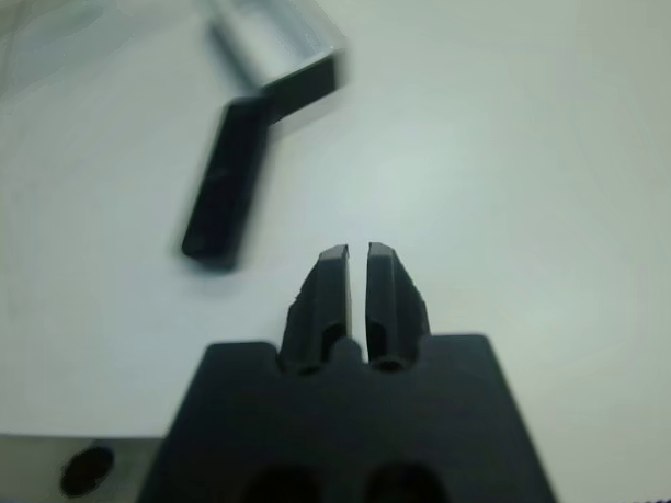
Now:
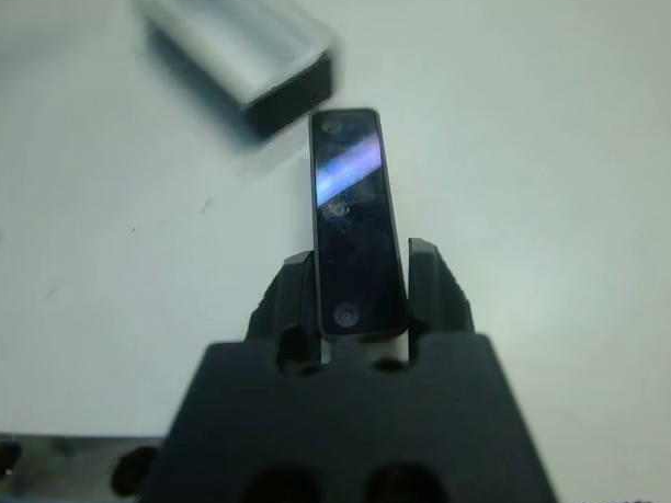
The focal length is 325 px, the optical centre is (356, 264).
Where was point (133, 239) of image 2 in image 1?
[145, 172]
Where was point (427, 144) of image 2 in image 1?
[387, 133]
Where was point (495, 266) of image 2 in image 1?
[410, 235]
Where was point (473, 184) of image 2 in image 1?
[414, 171]
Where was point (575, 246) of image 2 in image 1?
[480, 230]
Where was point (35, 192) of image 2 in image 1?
[81, 127]
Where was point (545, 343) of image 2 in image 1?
[431, 297]
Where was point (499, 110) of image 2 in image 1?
[456, 114]
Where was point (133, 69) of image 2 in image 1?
[172, 42]
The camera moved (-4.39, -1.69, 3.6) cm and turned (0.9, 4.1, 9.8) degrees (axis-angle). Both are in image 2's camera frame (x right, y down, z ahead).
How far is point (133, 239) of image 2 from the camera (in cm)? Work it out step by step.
Same point in image 1: (145, 172)
Lens distortion: small
Without the rotation = (145, 172) rotated by (-0.9, -4.1, -9.8) degrees = (98, 214)
Disparity in x = 98 - 133 = -35 px
Pixels from centre = 98 - 356 = -258 px
Depth = (focal length · move right - pixels from centre · move ahead) / disparity = (325 · (-4.39) - (-258) · 3.6) / (-35) = (-1426.75 - (-928.8)) / (-35) = -497.95 / (-35) = 14.2 cm
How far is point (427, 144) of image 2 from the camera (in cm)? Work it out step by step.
Same point in image 1: (387, 133)
Lens distortion: small
Without the rotation = (387, 133) rotated by (-0.9, -4.1, -9.8) degrees = (342, 138)
Disparity in x = 342 - 427 = -85 px
Pixels from centre = 342 - 356 = -14 px
Depth = (focal length · move right - pixels from centre · move ahead) / disparity = (325 · (-4.39) - (-14) · 3.6) / (-85) = (-1426.75 - (-50.4)) / (-85) = -1376.35 / (-85) = 16.2 cm
